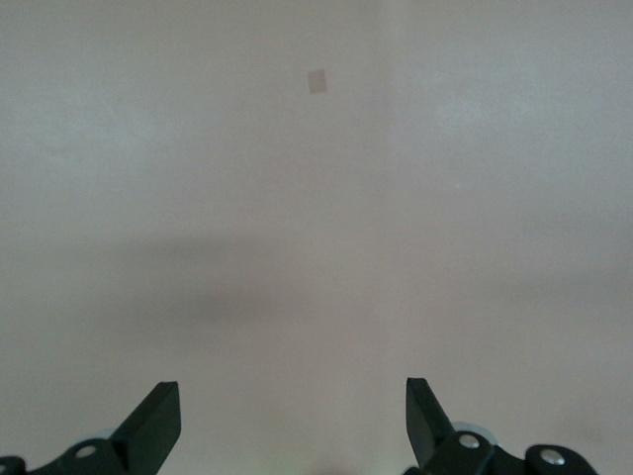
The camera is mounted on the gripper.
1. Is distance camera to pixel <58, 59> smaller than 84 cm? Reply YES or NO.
YES.
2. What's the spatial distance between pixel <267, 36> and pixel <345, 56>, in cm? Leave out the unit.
10.9
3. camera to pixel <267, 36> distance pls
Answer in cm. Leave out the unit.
51.2
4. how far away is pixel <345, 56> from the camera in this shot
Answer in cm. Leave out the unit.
51.4
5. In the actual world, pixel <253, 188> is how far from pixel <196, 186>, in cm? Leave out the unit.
8.4
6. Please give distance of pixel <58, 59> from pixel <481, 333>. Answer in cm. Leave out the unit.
72.8
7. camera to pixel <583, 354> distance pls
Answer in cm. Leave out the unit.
58.8
